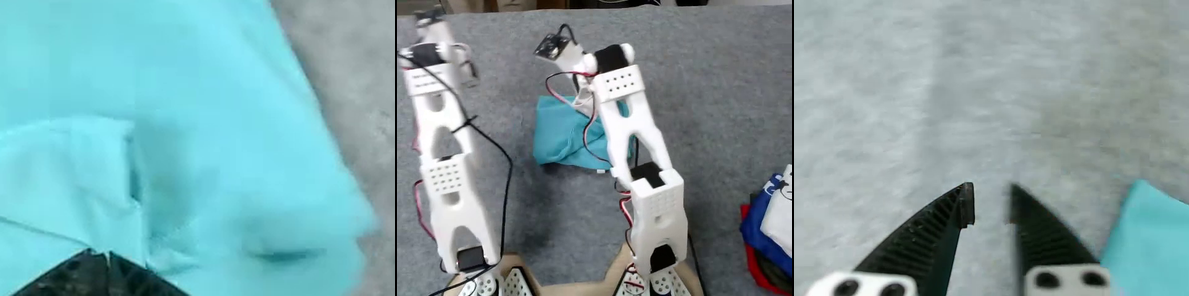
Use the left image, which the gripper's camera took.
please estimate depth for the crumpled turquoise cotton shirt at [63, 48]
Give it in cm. ~17.9 centimeters
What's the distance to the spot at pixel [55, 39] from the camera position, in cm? ~17.9 centimeters
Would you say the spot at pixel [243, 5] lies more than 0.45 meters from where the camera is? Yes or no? no
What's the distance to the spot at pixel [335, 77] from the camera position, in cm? ~21.4 centimeters
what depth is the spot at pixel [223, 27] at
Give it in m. ~0.194 meters
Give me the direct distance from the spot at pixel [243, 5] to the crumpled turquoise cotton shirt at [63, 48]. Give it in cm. ~5.8 centimeters
